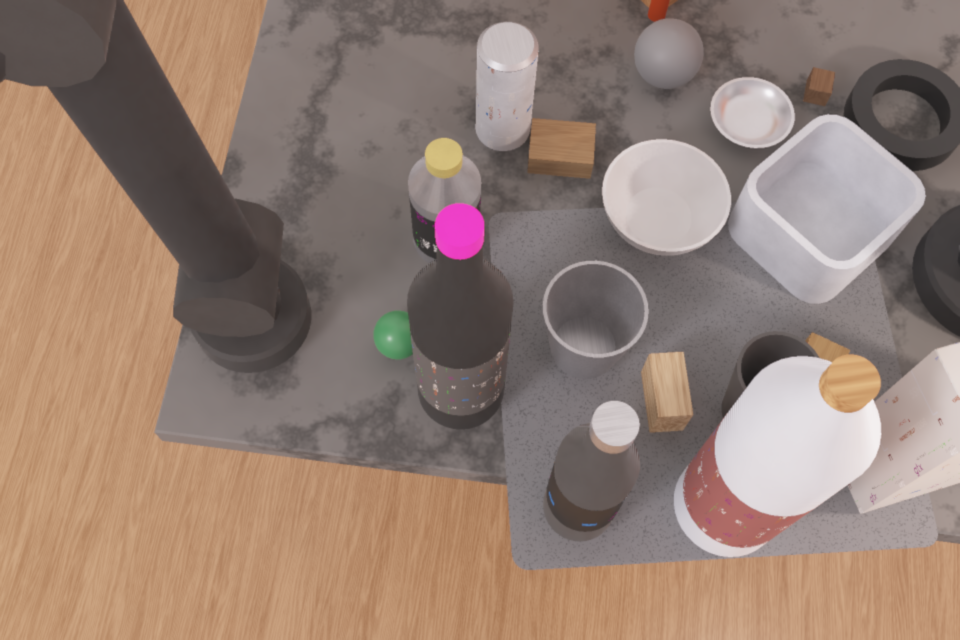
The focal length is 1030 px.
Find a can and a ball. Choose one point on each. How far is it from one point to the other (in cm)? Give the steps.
Can: pixel (505, 85), depth ≈ 90.2 cm
Ball: pixel (668, 53), depth ≈ 98.0 cm
Difference in the image plane ≈ 16.4 cm
Depth difference = 98.0 - 90.2 = 7.8 cm
Straight-line distance = √(difference in the image plane² + depth difference²) = √(16.4² + 7.8²) = 18.2 cm
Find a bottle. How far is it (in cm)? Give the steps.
Position in the image: (780, 452)
Opposite edges: (741, 396), (819, 504)
Apparent size = √((819 - 741)² + (504 - 396)²) = 133 px
Physical size ≈ 8.8 cm
Depth = focal length × physical size / apparent size = 1030 × 8.8 / 133 = 68.2 cm
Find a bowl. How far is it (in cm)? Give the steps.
Position in the image: (752, 112)
Opposite edges: (711, 112), (793, 112)
Apparent size = 793 - 711 = 82 px
Physical size ≈ 8.0 cm
Depth = focal length × physical size / apparent size = 1030 × 8.0 / 82 = 100.5 cm
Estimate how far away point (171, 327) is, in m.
1.90
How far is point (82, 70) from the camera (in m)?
0.53
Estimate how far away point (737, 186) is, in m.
0.99
